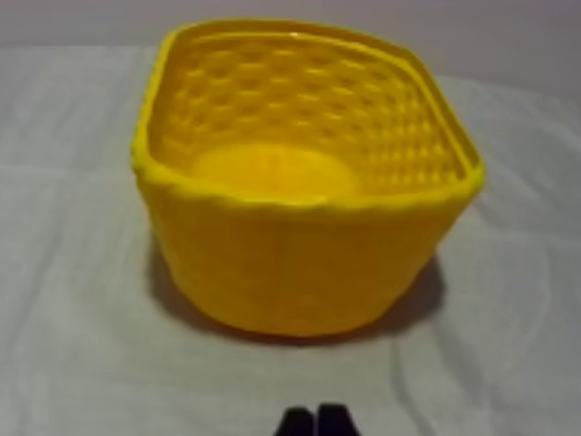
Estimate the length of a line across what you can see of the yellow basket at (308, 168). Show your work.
Real size ≈ 16.3 cm
Edge pixels: (132, 155), (466, 205)
Apparent size = sqrt((466 - 132)^2 + (205 - 155)^2) = 338 px
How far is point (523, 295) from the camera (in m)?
0.397
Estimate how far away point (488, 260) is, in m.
0.418
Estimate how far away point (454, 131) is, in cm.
34.0
